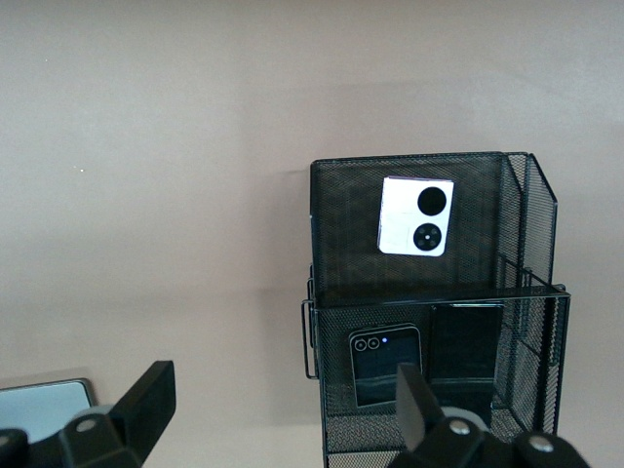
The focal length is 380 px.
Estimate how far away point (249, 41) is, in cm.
45.1
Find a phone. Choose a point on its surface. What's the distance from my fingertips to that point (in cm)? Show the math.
Where the fingertips would meet: pixel (289, 373), depth ~ 16.4 cm
Phone: pixel (382, 348), depth ~ 38.0 cm
Ahead = object depth - fingertip depth = 38.0 - 16.4 = 21.6 cm
Right of the fingertips ~ 8.0 cm
Down from the fingertips ~ 5.4 cm
Total distance = sqrt(ahead**2 + right**2 + down**2) = sqrt(21.6**2 + 8.0**2 + 5.4**2) = 23.7 cm
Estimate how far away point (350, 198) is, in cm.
48.8
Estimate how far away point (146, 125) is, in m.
0.472
